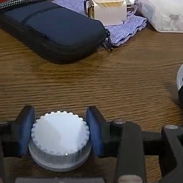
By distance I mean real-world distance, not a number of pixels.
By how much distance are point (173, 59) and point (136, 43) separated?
49mm

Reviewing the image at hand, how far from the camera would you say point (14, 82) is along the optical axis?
20.3 cm

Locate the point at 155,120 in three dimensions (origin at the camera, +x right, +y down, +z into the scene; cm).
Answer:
(5.2, 2.4, 18.7)

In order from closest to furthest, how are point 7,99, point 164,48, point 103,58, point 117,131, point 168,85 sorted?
point 117,131 < point 7,99 < point 168,85 < point 103,58 < point 164,48

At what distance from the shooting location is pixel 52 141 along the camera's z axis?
12.5 centimetres

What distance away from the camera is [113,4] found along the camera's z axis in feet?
0.928

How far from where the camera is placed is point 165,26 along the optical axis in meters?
0.307

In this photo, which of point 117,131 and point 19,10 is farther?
point 19,10

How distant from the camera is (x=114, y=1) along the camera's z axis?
0.283 m

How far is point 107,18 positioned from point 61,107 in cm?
15.3

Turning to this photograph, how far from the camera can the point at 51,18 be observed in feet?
0.800

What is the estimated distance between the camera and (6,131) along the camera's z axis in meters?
0.103

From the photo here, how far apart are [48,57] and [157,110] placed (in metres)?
0.115

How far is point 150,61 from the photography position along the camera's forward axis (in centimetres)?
25.2

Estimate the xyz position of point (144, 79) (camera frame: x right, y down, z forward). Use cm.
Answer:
(5.1, -1.1, 22.7)

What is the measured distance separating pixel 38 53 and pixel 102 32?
69mm

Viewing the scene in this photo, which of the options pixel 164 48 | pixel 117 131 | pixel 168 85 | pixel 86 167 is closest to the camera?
pixel 117 131

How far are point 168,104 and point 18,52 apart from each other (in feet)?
0.519

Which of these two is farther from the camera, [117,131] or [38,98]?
[38,98]

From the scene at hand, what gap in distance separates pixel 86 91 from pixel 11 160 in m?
0.089

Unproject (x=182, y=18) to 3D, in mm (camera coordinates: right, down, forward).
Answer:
(129, -96, 306)

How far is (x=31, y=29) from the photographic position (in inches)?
9.26

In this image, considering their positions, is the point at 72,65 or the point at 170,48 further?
the point at 170,48
